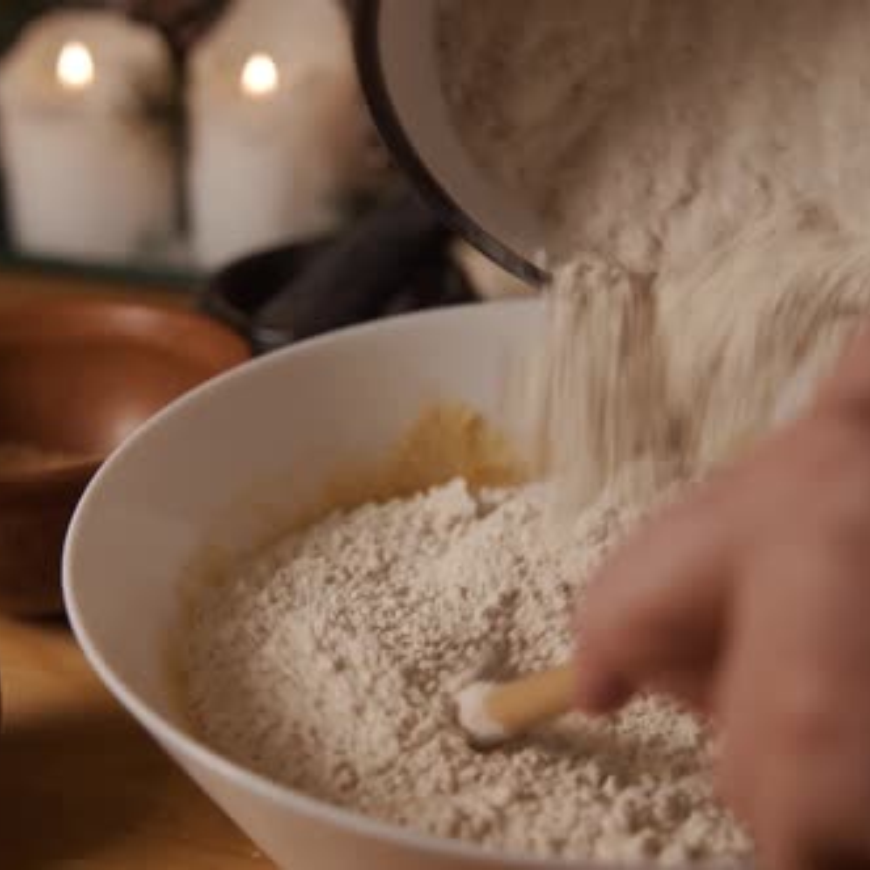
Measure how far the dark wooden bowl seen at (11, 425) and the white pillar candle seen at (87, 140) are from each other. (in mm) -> 164 millimetres.
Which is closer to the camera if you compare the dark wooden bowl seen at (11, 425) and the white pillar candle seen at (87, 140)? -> The dark wooden bowl.
